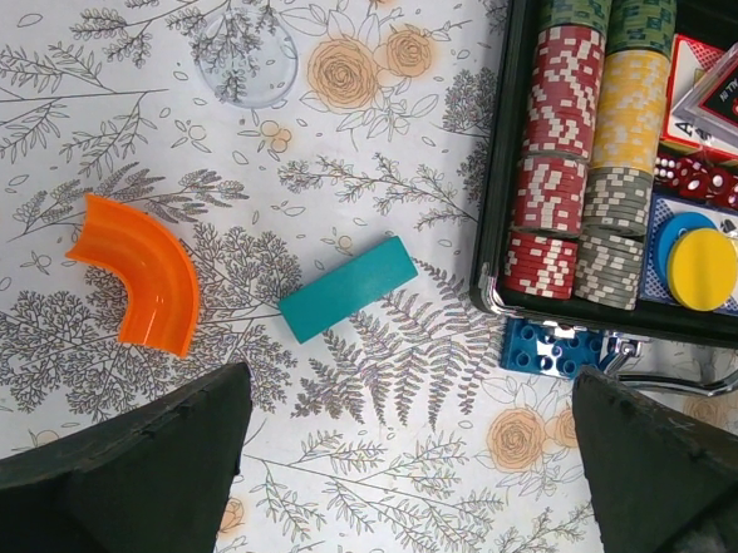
Q1. Ignore everything else; how wide is the teal block at 379,270 (mm)?
A1. about 24 mm

Q2. Give the true size of the teal block at 379,270 along its longest axis. Report lengths in mm.
A2. about 75 mm

Q3. Q: distance between the blue disc at 687,222 and the yellow disc at 702,263 (mm)?
A3. about 26 mm

